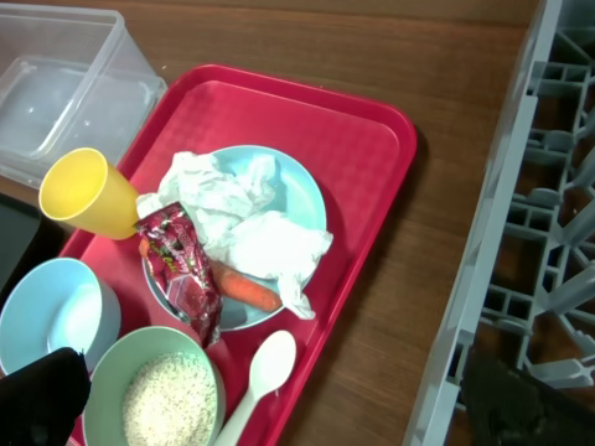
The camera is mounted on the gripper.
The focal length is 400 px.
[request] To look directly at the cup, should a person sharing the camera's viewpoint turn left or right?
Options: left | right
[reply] left
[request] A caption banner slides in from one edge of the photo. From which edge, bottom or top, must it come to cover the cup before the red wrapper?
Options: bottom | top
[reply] top
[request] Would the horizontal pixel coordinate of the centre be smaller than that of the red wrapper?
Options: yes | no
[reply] no
